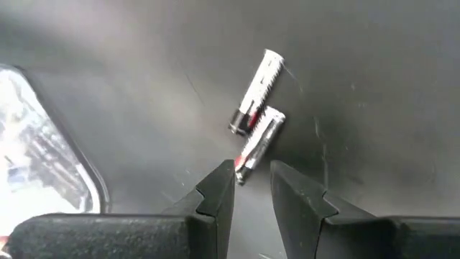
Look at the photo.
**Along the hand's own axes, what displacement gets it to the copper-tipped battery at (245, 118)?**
0.3 centimeters left / 2.1 centimeters up / 2.0 centimeters forward

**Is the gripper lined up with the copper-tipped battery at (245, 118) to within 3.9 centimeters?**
yep

